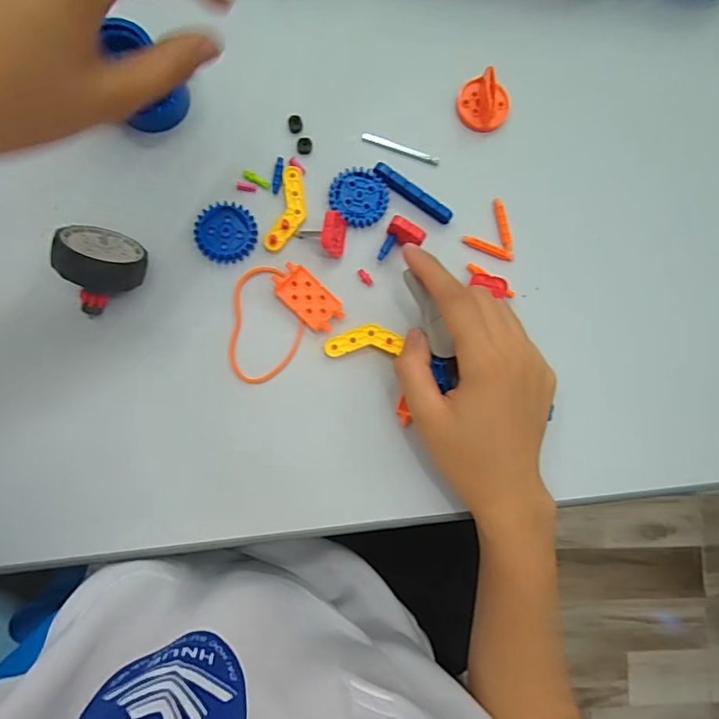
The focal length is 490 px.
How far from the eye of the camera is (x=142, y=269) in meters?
0.30

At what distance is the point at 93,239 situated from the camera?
0.931 feet

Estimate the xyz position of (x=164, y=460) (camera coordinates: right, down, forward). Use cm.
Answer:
(-12.7, 6.5, 31.7)

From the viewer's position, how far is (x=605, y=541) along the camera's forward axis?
1.00 m

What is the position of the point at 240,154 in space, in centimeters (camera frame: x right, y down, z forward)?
(-8.0, -13.7, 32.6)

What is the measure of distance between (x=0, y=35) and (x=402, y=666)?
0.39m

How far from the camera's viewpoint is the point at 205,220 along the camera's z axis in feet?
1.04

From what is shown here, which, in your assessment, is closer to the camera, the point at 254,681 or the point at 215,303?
the point at 254,681

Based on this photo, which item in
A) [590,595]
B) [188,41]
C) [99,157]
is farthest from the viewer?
[590,595]

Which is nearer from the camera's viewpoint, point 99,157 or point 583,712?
point 99,157

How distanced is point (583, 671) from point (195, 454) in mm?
981

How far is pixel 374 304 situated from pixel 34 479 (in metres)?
0.25

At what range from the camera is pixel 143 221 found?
1.014ft

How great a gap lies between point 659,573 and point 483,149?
1.04 m

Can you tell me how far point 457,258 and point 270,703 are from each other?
0.27 meters

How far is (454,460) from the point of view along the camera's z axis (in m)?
0.28

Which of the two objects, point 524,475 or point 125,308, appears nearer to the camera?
point 524,475

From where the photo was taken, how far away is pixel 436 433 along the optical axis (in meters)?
0.28

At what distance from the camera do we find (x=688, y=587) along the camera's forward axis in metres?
1.00

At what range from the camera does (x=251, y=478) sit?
316mm

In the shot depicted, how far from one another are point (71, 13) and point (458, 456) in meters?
0.26

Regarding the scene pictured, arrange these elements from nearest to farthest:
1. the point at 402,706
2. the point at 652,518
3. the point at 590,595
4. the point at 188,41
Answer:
the point at 188,41
the point at 402,706
the point at 590,595
the point at 652,518

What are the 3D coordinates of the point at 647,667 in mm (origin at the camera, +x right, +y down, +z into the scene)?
(568, 608, 965)
